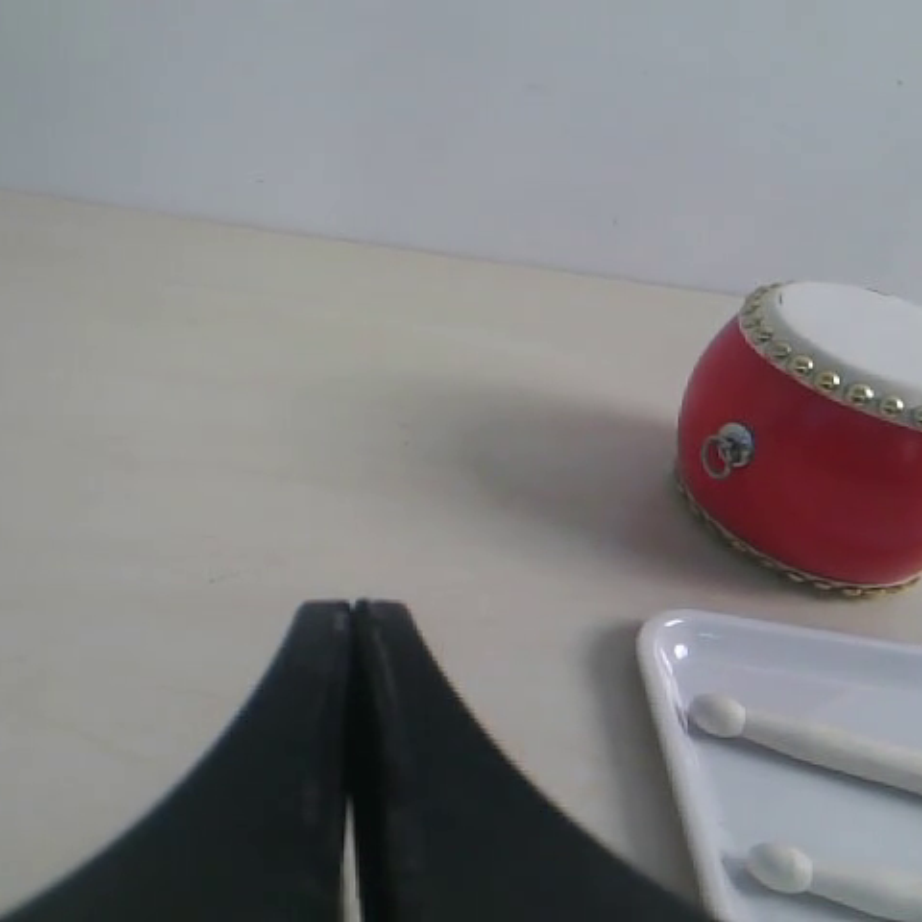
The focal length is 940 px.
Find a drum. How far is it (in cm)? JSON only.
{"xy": [823, 460], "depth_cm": 40.5}
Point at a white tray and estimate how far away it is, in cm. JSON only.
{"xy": [896, 692], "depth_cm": 39.4}
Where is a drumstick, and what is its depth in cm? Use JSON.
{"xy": [826, 748], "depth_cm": 36.0}
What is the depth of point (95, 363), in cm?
50.7
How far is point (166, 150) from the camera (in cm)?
67.7
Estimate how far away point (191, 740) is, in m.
0.320
